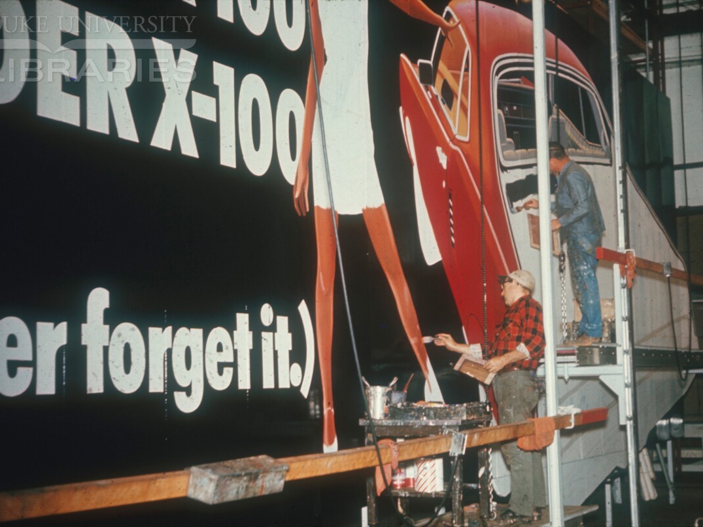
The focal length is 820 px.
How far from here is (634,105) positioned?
10.8m

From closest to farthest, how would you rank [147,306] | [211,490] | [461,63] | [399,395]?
[211,490] < [147,306] < [399,395] < [461,63]

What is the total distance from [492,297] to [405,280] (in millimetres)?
1516

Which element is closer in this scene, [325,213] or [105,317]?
[105,317]

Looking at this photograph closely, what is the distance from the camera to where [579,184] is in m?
8.42

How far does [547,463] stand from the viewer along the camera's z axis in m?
5.37

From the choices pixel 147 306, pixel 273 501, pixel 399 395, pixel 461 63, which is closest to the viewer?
pixel 147 306

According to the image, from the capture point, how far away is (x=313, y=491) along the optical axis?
191 inches

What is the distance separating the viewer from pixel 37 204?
319cm

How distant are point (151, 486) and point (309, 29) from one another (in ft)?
10.5

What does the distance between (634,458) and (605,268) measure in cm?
372

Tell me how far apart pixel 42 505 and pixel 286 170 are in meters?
2.66

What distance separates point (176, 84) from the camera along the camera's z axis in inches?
157

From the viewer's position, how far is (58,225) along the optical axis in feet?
10.7

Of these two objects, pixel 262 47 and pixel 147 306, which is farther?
pixel 262 47

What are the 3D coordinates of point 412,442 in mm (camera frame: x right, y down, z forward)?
(324, 946, 4328)

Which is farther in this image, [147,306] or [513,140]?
[513,140]

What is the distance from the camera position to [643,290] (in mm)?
9659

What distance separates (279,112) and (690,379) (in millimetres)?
9070

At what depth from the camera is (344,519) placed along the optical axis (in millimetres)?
5165

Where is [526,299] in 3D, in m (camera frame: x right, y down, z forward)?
(1.27, 0.26, 5.95)

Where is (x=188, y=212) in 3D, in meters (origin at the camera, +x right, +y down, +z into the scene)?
(-0.79, -0.25, 3.99)

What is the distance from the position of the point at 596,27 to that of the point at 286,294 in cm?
991
